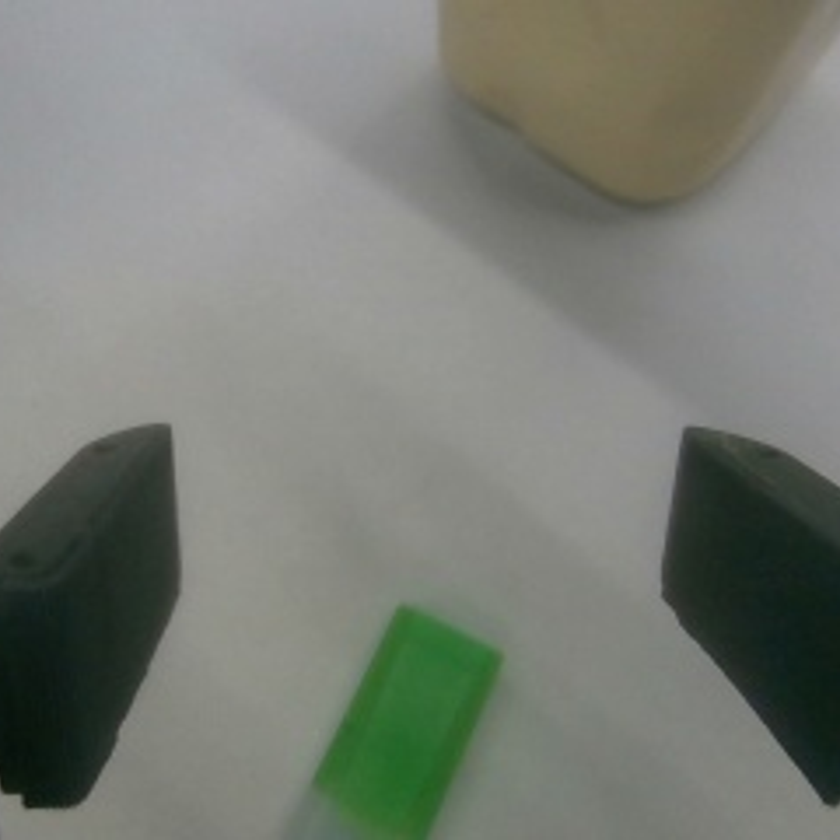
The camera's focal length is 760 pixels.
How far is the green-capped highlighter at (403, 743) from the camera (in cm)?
14.2
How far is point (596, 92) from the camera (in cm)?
17.0
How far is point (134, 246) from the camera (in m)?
0.203
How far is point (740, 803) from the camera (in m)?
0.152
